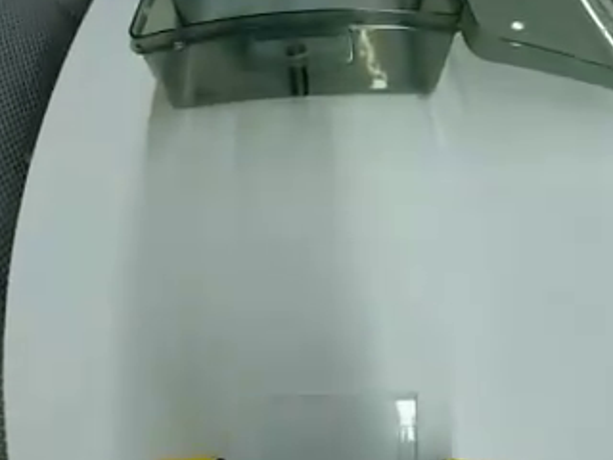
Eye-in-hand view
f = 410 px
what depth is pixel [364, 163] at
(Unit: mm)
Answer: I'd say 148 mm.
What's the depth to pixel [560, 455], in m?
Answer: Around 0.104 m.
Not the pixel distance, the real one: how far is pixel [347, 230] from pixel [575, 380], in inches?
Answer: It comes to 3.9 in.
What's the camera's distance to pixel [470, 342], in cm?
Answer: Pixel [470, 342] sits about 12.2 cm away.
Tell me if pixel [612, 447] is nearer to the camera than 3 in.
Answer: No.
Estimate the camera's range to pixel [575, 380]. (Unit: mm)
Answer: About 113 mm from the camera.
